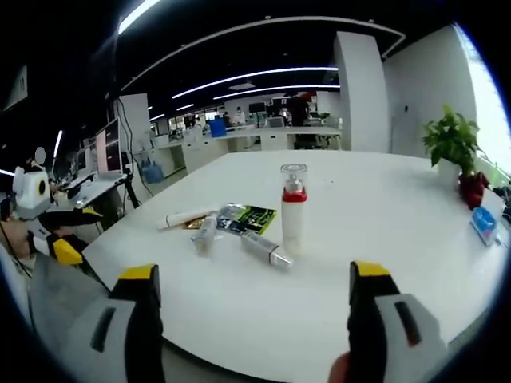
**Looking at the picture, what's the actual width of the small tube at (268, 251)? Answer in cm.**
3.9

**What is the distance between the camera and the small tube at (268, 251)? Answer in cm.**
27.4

